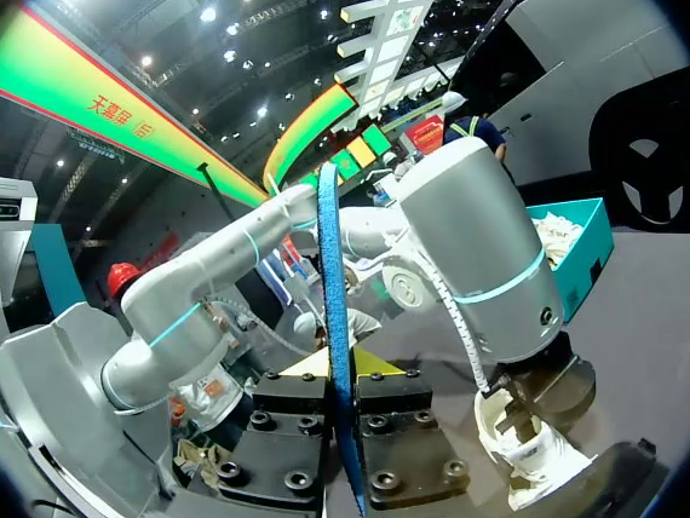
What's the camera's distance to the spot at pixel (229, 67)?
403.2 centimetres
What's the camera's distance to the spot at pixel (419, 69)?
650.3 centimetres
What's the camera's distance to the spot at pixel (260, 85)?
503.7 centimetres
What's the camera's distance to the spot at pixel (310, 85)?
585.3 centimetres
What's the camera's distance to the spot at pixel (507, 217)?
15.2 centimetres
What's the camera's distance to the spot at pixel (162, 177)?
574.2 centimetres
